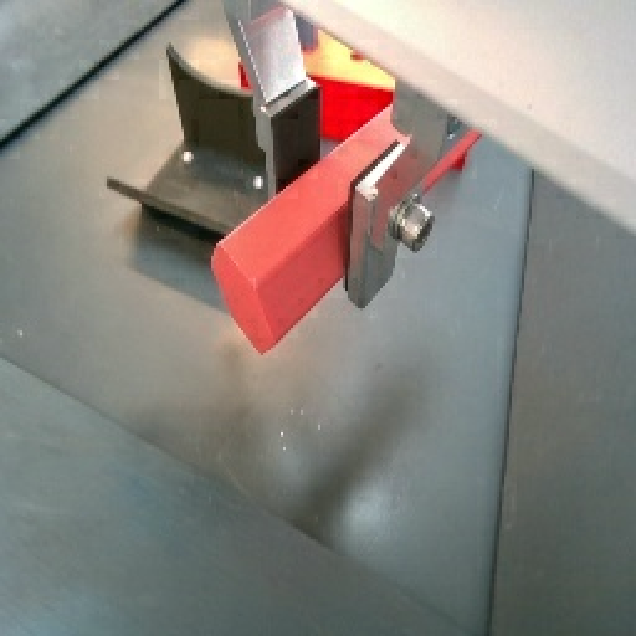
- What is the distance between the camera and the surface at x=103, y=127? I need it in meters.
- 0.41 m
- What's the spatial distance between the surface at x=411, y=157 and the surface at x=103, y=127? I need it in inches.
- 16 in
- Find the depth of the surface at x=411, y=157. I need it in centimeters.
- 10 cm
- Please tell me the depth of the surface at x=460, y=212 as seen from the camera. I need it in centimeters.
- 35 cm
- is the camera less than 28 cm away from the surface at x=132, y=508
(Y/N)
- Y
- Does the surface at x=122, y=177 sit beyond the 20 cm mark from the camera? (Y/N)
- Y
